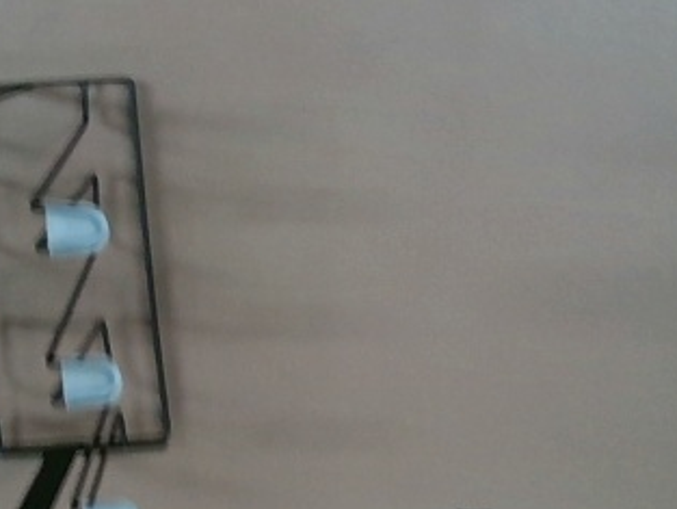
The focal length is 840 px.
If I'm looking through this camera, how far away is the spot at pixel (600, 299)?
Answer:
21 inches
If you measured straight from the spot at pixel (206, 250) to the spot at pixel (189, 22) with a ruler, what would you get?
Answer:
5 inches
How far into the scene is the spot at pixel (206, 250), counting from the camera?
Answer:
19 inches
